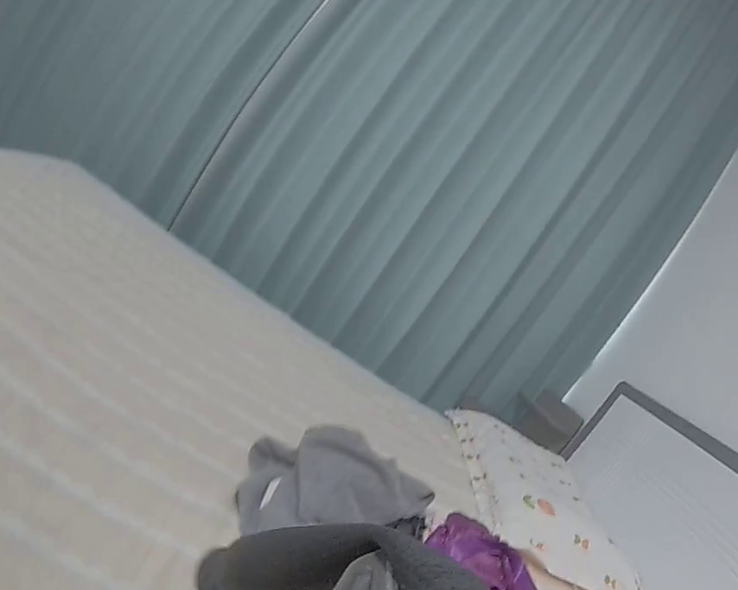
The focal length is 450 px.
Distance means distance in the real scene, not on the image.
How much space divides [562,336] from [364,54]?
1.332m

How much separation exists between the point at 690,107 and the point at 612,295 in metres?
0.889

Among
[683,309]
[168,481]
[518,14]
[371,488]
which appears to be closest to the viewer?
[168,481]

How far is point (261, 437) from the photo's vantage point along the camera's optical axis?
2.162ft

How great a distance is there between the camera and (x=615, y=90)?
1.558 metres

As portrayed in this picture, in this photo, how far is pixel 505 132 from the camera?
159.8cm

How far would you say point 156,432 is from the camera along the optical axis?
518 millimetres

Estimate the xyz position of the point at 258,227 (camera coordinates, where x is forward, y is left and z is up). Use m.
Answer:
(1.669, 0.414, 0.255)

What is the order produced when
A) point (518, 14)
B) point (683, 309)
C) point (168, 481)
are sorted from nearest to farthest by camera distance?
point (168, 481)
point (683, 309)
point (518, 14)

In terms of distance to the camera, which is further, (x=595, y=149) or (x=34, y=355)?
(x=595, y=149)

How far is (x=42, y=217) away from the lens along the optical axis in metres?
0.844

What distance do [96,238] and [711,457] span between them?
155.9 centimetres

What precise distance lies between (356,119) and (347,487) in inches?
55.19

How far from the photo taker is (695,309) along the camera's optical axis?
4.238ft

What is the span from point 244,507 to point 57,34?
7.029 feet

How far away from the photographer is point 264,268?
66.44 inches

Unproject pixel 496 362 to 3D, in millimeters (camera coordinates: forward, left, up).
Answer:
(1727, -507, -266)

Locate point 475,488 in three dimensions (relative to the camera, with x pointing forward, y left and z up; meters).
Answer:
(0.973, -0.248, -0.453)

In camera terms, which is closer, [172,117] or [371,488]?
[371,488]

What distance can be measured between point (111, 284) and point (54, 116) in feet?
4.597

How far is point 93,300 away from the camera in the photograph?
27.59 inches

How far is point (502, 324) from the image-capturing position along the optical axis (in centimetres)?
170.9

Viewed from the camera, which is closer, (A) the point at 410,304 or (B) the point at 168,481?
(B) the point at 168,481
